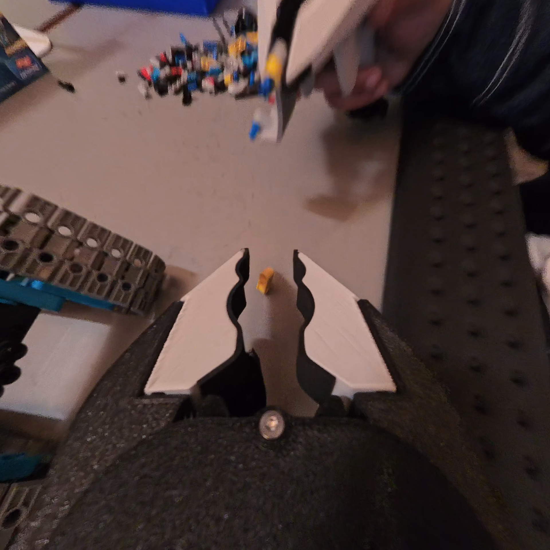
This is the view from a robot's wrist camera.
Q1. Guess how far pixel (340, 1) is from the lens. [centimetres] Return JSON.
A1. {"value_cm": 10.0}

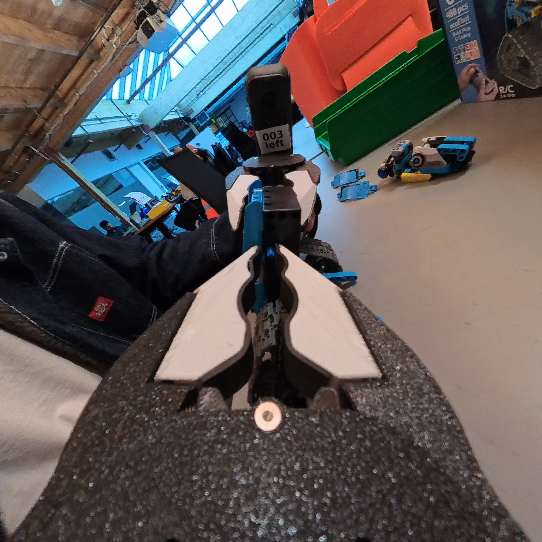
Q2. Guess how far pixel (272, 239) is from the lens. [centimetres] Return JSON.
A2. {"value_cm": 15.0}

